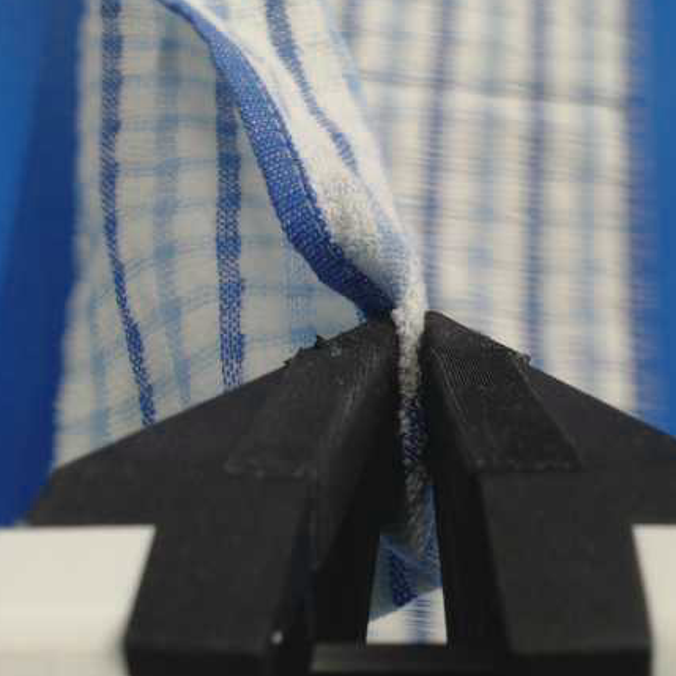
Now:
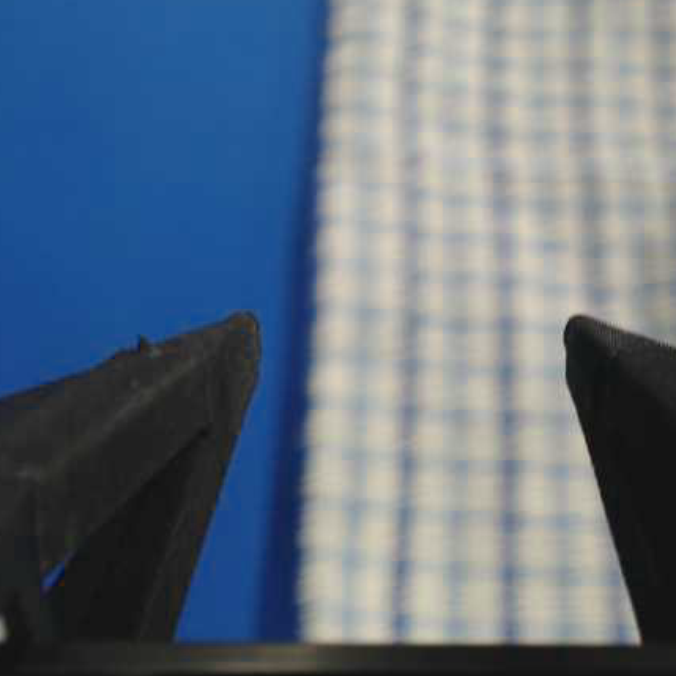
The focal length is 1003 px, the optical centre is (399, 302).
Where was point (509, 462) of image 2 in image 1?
hidden
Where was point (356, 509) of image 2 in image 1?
hidden
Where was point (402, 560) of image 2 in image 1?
hidden
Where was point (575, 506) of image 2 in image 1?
hidden
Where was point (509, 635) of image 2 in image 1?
hidden
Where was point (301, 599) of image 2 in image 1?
hidden
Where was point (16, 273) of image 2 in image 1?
out of view
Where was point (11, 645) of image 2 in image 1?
on the gripper
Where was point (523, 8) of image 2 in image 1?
out of view
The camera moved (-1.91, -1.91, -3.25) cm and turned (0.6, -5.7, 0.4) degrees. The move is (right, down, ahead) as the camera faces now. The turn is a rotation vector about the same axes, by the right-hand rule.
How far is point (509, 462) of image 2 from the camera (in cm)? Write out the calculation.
Same point in image 1: hidden, so can't triangulate
Estimated depth ~ 26.5 cm
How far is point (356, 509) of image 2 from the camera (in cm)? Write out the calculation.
Same point in image 1: hidden, so can't triangulate
Estimated depth ~ 26.0 cm
